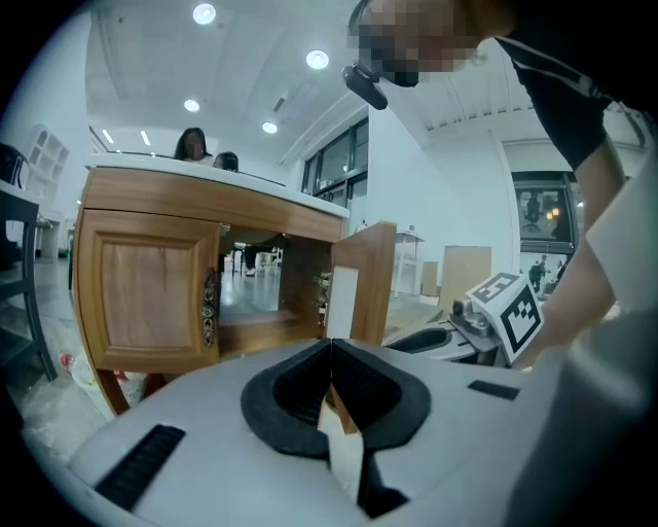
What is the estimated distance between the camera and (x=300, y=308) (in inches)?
21.01

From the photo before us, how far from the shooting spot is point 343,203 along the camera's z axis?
377.1cm

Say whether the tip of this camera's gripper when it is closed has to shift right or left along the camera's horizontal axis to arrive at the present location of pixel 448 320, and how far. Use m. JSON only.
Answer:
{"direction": "right", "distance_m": 0.159}

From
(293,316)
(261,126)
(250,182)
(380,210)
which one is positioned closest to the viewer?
(250,182)

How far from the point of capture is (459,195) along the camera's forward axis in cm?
162.7

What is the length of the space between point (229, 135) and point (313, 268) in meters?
7.03

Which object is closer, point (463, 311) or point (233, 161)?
point (463, 311)

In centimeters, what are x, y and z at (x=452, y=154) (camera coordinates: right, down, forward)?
(181.0, -155.0, 161.0)

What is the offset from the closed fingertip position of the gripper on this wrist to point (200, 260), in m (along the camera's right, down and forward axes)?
(-0.220, -0.055, 0.107)

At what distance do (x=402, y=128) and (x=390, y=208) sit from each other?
165.1 cm

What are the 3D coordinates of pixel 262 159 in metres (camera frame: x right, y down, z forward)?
(-2.606, -4.134, 5.296)

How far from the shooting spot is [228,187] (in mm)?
236

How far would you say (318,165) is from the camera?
186.98 inches

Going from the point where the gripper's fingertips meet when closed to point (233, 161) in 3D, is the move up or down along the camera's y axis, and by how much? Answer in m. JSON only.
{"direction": "up", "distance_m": 0.893}

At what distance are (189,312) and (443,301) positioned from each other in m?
2.38

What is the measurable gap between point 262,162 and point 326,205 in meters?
6.80

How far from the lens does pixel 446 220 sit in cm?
178.0

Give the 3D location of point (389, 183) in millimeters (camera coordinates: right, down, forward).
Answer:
(1105, -1409, 2515)

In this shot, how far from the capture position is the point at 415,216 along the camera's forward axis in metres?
2.15

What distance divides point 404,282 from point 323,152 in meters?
5.05

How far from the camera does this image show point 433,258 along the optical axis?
6.286 feet

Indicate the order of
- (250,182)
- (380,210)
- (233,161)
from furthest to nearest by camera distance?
(380,210) > (233,161) > (250,182)

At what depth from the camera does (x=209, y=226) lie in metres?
0.22

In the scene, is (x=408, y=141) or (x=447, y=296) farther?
(x=408, y=141)

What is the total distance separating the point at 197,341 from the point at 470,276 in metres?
2.36

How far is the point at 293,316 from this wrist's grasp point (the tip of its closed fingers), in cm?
44.7
